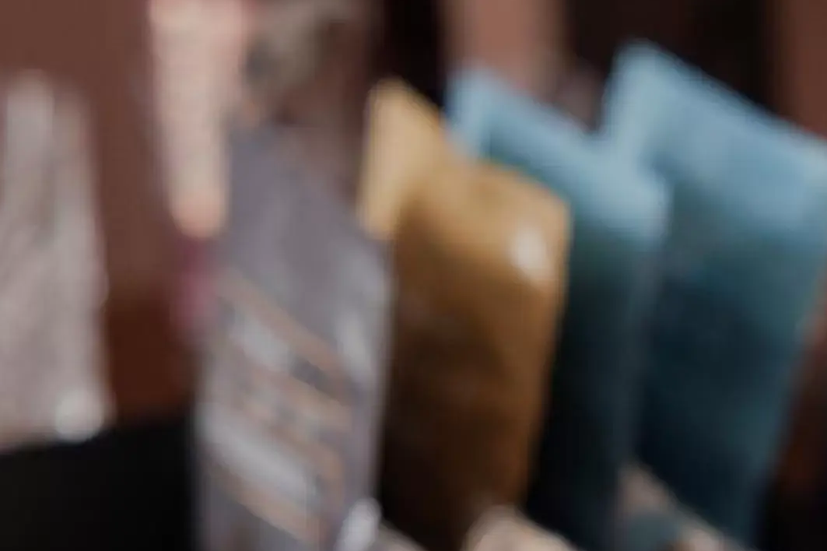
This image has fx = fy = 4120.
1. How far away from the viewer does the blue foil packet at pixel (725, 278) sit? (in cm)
Maybe 103.3 cm.
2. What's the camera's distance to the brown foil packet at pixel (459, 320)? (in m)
That's 1.022 m.
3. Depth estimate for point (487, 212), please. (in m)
Approximately 1.013 m.
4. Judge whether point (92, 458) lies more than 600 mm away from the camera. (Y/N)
Y.
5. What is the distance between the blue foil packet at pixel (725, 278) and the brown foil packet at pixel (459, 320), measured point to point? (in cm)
~6.7 cm
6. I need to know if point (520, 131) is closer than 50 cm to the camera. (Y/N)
N.
